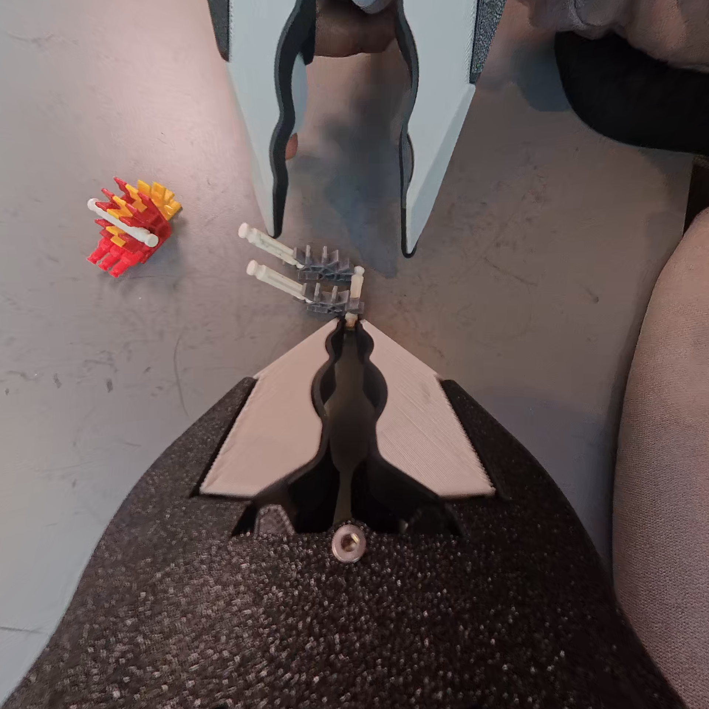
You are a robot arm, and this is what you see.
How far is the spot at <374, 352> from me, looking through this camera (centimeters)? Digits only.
11.0

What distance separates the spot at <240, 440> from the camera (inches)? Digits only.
3.0

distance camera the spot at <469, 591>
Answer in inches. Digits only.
1.8

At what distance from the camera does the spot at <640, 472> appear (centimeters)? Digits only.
14.1

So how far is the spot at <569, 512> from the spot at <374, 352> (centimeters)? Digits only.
7.0

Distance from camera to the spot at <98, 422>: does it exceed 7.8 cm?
Yes

